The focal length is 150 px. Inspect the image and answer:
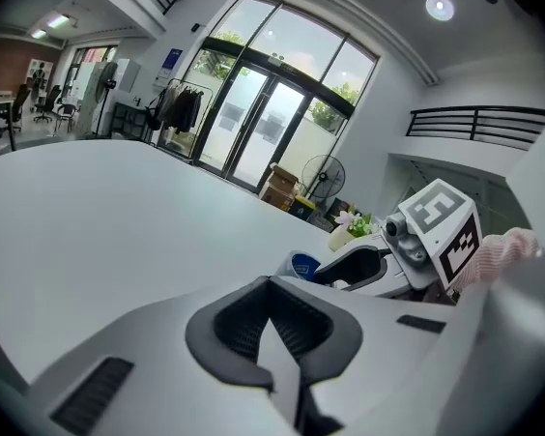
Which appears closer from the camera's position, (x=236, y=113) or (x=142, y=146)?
(x=142, y=146)

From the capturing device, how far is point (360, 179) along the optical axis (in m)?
2.85

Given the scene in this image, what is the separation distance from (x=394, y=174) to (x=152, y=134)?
5450 millimetres

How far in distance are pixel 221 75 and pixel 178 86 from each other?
0.89 meters

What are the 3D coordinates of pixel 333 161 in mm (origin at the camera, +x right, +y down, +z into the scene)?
(1241, -1110, 2689)

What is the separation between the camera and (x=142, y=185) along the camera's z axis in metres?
0.24

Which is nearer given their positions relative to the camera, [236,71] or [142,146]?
[142,146]

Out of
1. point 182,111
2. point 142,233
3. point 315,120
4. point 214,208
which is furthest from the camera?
point 315,120

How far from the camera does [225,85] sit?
6.912ft

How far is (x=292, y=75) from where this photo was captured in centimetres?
209.5

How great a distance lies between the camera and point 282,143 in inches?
107.56

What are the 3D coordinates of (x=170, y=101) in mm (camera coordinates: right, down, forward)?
(-1801, -2025, 1785)

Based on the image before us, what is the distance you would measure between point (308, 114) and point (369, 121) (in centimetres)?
128.8

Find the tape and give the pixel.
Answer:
(302,265)

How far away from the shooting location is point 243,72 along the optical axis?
204.1cm

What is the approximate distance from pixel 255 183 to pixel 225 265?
2991 millimetres

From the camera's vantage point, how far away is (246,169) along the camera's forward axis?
9.661 feet

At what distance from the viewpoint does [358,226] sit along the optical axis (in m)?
0.41
